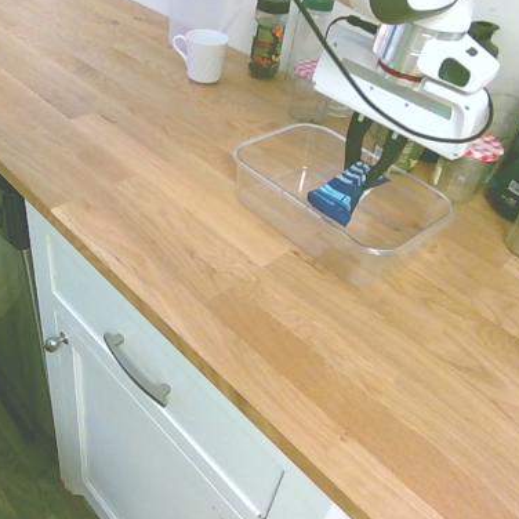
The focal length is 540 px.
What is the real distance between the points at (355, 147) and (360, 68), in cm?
9.8
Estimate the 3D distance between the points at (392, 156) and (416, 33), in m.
0.152
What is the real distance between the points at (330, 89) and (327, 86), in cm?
0.5
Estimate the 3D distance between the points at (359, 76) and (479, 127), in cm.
14.0
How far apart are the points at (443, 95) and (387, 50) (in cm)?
7.6
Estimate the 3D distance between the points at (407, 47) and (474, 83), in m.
0.073
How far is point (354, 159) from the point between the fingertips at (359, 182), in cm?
3.7
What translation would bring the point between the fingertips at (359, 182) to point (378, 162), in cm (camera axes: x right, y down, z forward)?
1.1, -2.3, -4.3
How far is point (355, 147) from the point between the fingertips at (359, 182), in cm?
5.3
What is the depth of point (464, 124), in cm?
55.3
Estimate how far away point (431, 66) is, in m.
0.538
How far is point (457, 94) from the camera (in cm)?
54.1
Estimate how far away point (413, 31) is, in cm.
53.0
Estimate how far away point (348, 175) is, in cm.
68.6
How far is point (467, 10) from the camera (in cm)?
51.7
